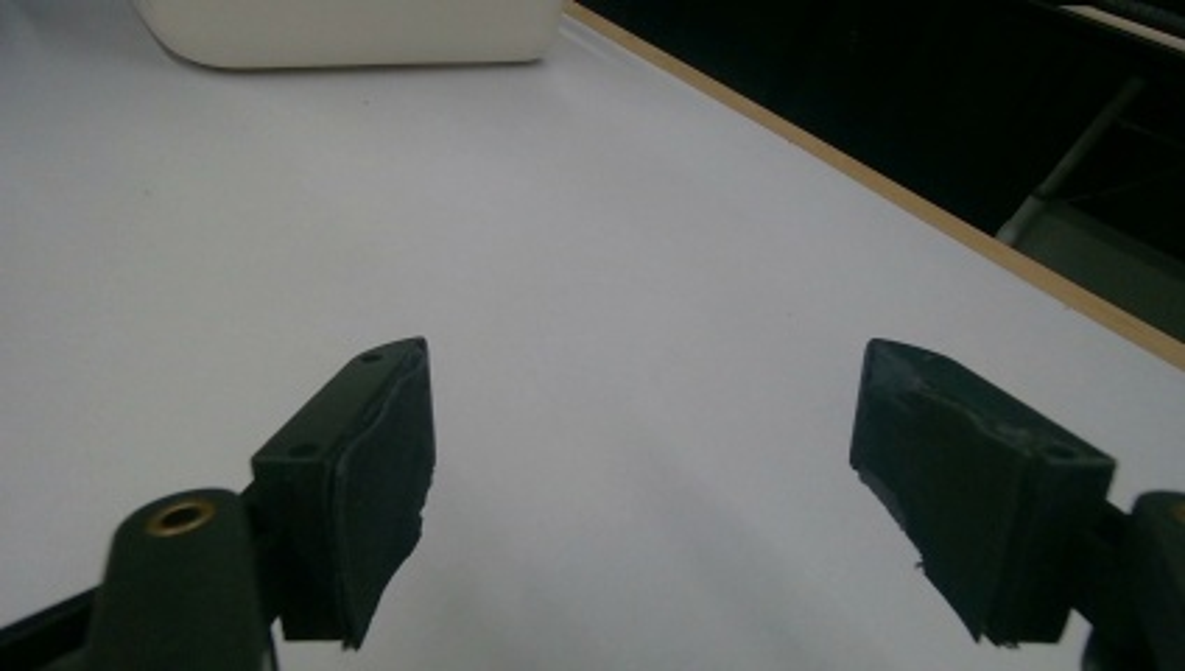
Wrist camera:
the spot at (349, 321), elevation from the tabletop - 0.000 m.
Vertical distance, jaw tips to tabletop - 0.074 m.
